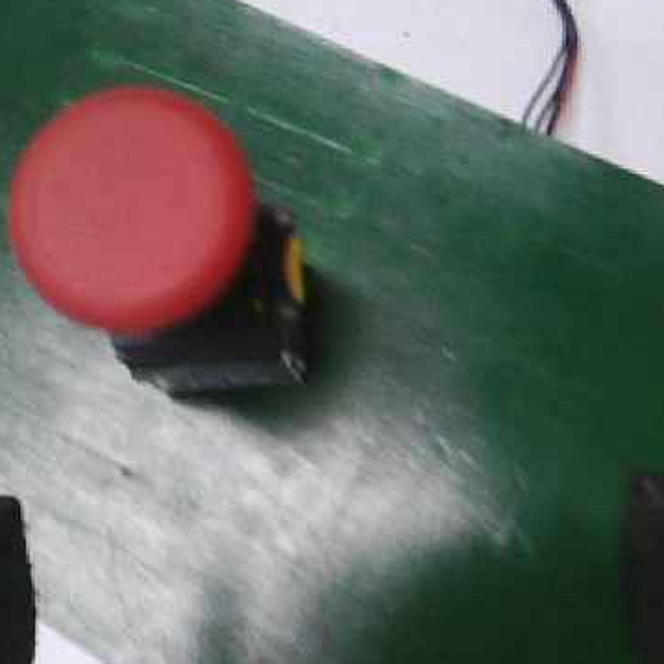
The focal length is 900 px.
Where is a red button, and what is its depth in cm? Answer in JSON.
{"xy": [130, 196], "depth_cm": 13.6}
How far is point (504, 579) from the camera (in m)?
0.180
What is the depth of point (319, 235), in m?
0.203
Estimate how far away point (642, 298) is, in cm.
19.2
